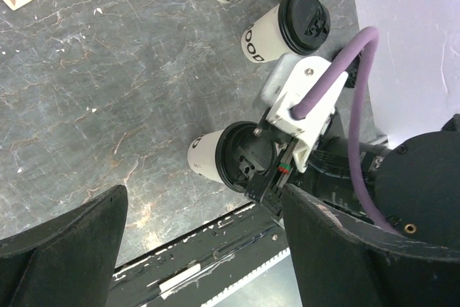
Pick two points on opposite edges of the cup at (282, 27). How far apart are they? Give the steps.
Real span ≈ 13.3 cm
Opposite edges: (242, 34), (329, 21)
Span in pixels = √((329 - 242)² + (34 - 21)²) = 88 px
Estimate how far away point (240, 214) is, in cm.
49.0
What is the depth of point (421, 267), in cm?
5.2
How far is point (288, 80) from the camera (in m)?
0.176
